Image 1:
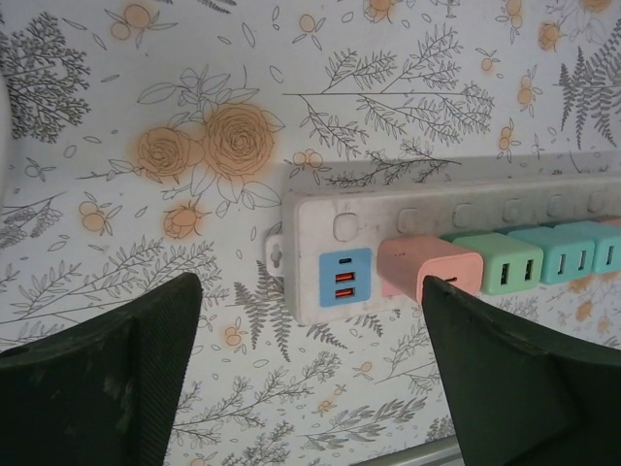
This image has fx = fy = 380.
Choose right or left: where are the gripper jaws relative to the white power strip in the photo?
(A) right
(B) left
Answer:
B
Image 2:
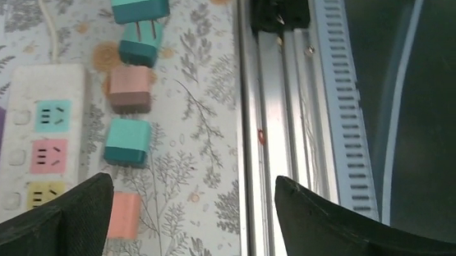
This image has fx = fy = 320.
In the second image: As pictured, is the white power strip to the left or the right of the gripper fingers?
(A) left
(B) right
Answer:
A
